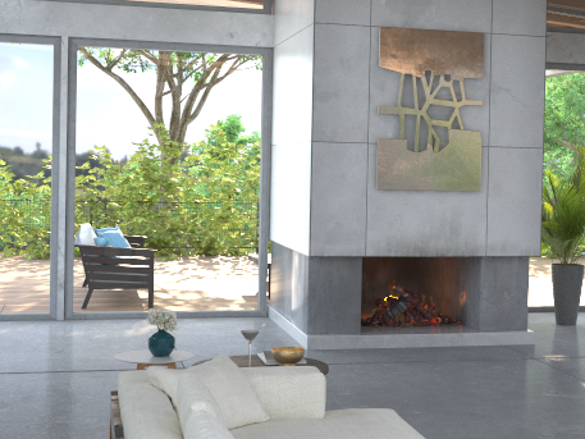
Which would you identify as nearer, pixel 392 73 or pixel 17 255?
pixel 392 73

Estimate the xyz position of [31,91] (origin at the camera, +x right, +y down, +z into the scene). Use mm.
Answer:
(-2434, -1208, 11029)

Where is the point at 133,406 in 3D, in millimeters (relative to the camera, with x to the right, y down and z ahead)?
(-637, 759, 4750)

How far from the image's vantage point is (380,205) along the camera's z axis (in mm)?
9448

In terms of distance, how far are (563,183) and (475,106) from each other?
180 cm

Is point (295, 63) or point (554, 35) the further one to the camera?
point (554, 35)

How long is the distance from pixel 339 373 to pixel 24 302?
3.98m

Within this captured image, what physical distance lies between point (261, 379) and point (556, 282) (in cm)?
609

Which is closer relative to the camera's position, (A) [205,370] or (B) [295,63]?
(A) [205,370]

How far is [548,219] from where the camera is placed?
37.1ft

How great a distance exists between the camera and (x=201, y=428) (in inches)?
148

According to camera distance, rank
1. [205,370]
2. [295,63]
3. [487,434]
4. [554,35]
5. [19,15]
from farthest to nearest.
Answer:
1. [554,35]
2. [19,15]
3. [295,63]
4. [487,434]
5. [205,370]

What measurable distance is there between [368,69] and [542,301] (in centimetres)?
397

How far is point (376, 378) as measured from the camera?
8.16 m

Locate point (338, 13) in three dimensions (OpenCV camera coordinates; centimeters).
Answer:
(38, -169, 931)

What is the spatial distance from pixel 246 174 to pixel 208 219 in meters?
0.58

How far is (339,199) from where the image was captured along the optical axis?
9.39 metres

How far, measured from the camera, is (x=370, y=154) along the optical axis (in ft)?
30.9

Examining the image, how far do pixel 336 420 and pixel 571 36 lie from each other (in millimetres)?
7627

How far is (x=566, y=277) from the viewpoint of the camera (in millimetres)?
10874

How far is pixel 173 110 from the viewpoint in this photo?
11259 millimetres

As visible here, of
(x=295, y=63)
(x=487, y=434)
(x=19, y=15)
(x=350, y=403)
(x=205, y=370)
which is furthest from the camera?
(x=19, y=15)

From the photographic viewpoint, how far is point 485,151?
31.4 feet
